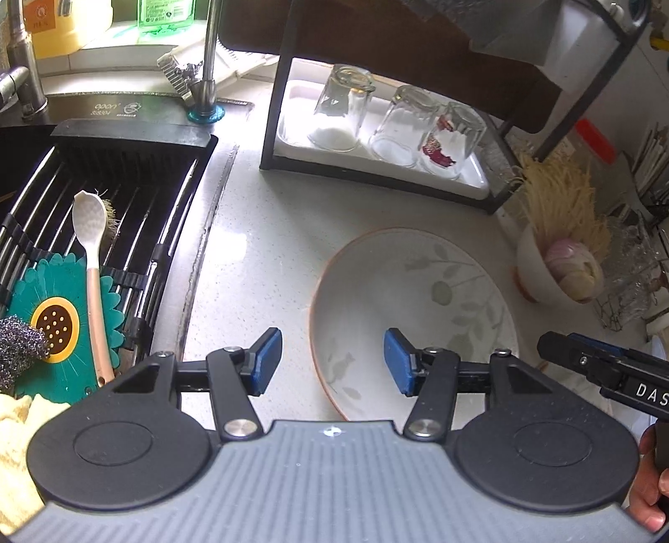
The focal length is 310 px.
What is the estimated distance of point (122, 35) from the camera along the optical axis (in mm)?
301

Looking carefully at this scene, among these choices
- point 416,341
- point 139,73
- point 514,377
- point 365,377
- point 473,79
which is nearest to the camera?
point 514,377

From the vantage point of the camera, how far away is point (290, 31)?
17.5 cm

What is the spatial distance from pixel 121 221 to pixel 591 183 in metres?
0.697

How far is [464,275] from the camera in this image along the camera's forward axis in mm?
273

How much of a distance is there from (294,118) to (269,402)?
281mm

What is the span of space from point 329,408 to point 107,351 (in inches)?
8.14

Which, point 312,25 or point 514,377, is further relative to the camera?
point 312,25

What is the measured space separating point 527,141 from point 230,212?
372mm

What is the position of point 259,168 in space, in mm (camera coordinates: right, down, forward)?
(-73, -94, 293)

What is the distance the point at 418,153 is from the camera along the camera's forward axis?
35.7cm

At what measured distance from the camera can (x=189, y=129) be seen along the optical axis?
0.295m

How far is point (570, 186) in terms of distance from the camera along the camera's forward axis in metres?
0.257

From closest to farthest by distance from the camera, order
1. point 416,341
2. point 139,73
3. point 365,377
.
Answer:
point 365,377 < point 416,341 < point 139,73

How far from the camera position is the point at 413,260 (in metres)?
0.271

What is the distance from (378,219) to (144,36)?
17.22 inches

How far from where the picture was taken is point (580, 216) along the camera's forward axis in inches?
10.32

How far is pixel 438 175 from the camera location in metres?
0.334

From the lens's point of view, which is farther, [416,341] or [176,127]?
[176,127]

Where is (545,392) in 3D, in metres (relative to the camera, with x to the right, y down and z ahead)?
(0.061, 0.037, 0.070)

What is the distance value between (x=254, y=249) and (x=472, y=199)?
0.877ft

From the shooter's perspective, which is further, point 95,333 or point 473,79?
point 473,79

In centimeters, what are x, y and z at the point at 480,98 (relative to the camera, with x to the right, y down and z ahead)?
(16.8, -19.1, 29.8)
